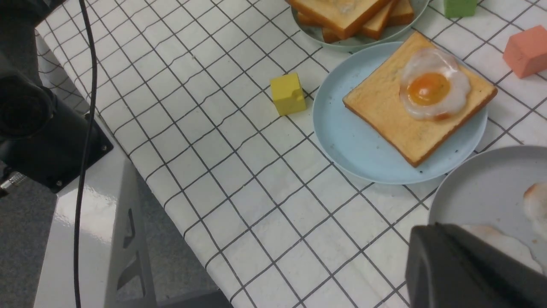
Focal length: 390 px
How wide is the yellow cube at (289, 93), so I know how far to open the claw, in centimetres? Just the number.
3.8
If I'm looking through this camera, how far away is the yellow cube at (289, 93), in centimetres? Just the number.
46.0
